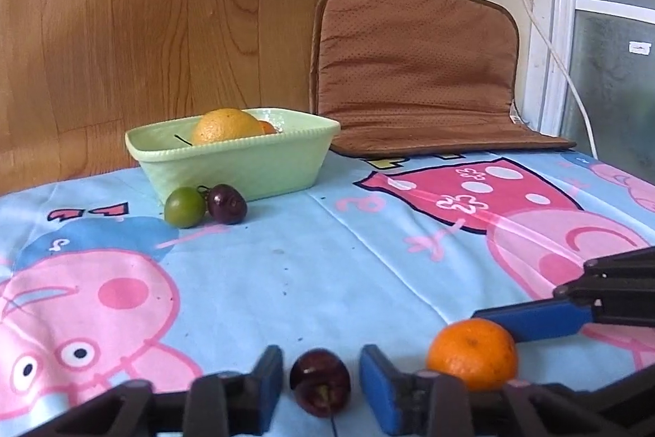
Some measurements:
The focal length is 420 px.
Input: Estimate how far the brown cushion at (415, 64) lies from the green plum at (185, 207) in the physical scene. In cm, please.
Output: They're about 43.0 cm apart.
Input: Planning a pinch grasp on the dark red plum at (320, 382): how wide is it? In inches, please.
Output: My estimate is 0.9 in.
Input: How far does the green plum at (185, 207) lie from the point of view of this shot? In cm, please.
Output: Maybe 27.8 cm.
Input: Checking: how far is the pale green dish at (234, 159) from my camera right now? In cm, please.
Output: Close to 29.4 cm.
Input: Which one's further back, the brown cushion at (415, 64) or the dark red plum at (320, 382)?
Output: The brown cushion, by depth.
